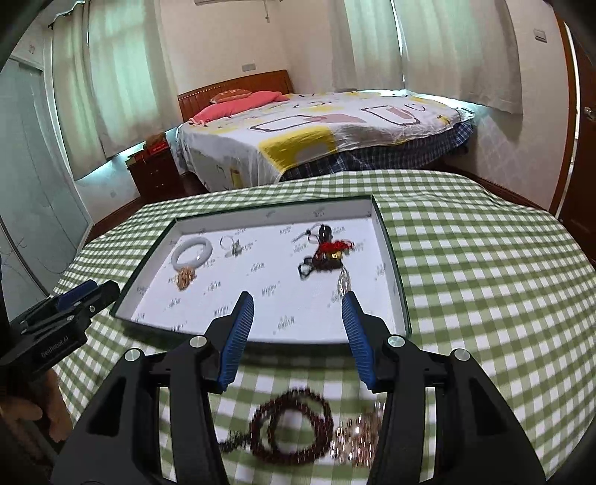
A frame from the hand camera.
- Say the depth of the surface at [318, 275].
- Roughly 25.6 centimetres.
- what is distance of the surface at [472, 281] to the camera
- Roughly 20.4 centimetres.
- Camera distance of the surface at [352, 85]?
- Roughly 163.4 centimetres.
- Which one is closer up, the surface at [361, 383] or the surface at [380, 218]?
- The surface at [361, 383].
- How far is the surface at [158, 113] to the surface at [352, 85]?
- Roughly 189.0 centimetres.
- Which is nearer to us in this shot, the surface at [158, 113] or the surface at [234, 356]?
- The surface at [234, 356].
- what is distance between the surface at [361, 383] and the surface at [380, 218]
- Roughly 18.7 centimetres.
